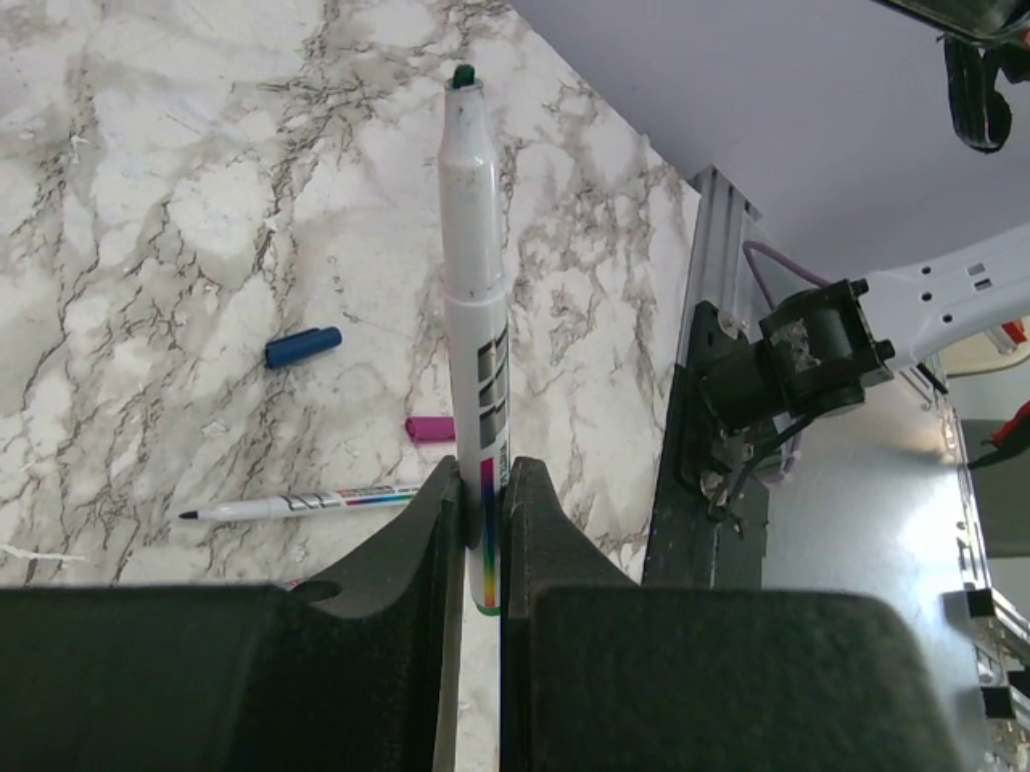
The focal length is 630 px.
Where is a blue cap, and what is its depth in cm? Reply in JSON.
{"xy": [313, 341], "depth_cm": 32.1}
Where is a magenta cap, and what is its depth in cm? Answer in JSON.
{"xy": [424, 427], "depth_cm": 34.7}
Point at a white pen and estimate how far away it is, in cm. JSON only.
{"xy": [470, 180], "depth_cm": 8.2}
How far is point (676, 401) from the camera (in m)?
0.510
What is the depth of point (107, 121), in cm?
30.5
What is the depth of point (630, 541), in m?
0.425
